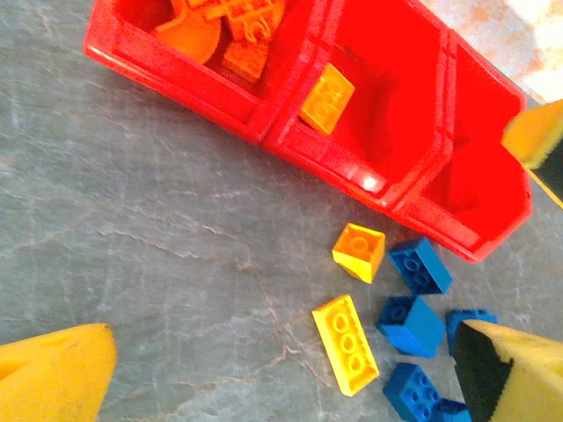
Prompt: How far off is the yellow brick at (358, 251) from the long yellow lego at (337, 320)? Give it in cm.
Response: 5.6 cm

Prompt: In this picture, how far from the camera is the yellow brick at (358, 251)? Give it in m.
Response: 0.272 m

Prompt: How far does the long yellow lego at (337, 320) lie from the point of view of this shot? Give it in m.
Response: 0.260 m

